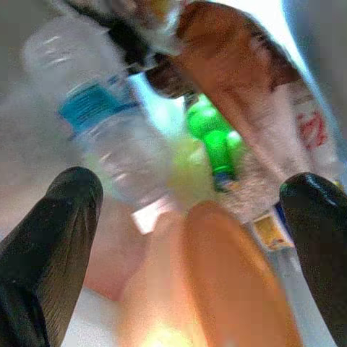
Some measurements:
Question: Tell which is farther away: the spot at pixel (87, 192) or the spot at pixel (49, 314).
[A] the spot at pixel (87, 192) [B] the spot at pixel (49, 314)
Answer: A

Question: How far from the camera would you say the spot at pixel (309, 283) is?
[A] 126 mm [B] 86 mm
Answer: B

Question: Does the spot at pixel (37, 246) sit beyond the 40 mm mark from the camera?
[A] Yes [B] No
Answer: A

Question: What is the distance between the camera and the spot at pixel (329, 234)?
[A] 220 mm [B] 73 mm [C] 127 mm
Answer: B

Question: please estimate depth for the spot at pixel (327, 198)
[A] 80 mm [B] 166 mm
Answer: A

Question: Where along the depth axis is the spot at pixel (67, 278), counting from the camera?
[A] 40 mm [B] 68 mm
Answer: B

Question: Based on this photo, what's the distance between the spot at pixel (309, 283) and the spot at pixel (37, 246)?
[A] 75 mm [B] 155 mm [C] 319 mm
Answer: A

